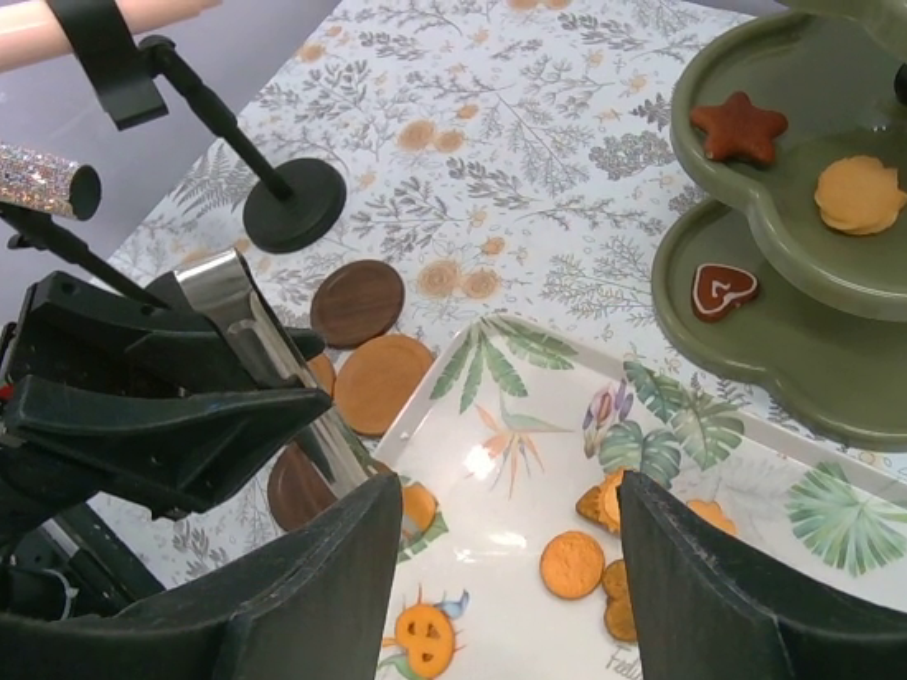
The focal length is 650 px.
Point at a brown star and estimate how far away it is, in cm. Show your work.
Position in the image: (742, 131)
Edge pixels: (692, 122), (782, 132)
Size in pixels = sqrt((782 - 692)^2 + (132 - 122)^2) = 91 px
Real size ≈ 4.8 cm
Distance = focal length * real size / size in pixels = 650 * 4.8 / 91 = 34.3 cm
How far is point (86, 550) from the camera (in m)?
0.542
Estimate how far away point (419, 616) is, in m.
0.433
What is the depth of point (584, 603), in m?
0.414
